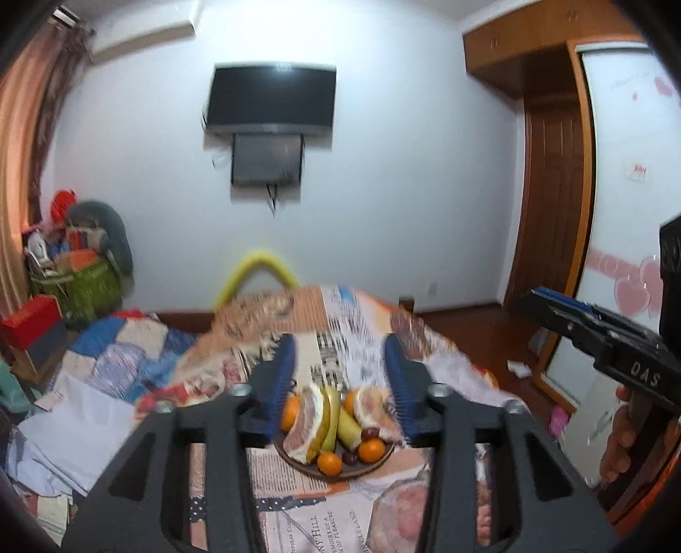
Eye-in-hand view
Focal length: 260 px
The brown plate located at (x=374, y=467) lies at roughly 0.29 metres from the camera.
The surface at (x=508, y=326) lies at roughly 1.92 metres from the camera.
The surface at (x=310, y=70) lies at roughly 1.17 metres from the camera.
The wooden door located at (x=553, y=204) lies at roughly 1.51 metres from the camera.
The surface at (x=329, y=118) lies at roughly 1.30 metres from the camera.
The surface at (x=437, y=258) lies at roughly 1.88 metres from the camera.
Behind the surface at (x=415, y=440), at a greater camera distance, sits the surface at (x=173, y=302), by 1.37 metres.
